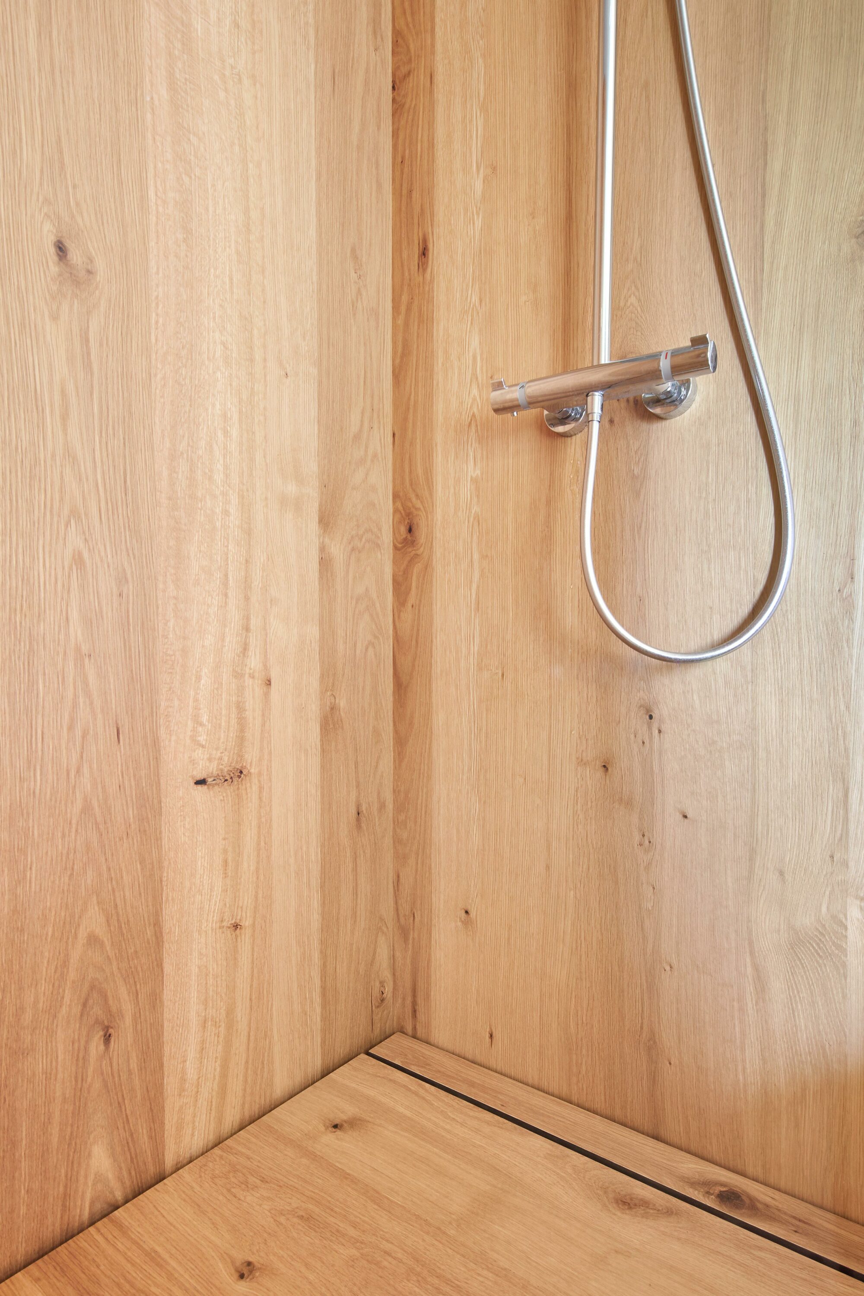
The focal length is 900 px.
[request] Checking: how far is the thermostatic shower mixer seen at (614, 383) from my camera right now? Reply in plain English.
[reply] Approximately 96.7 cm.
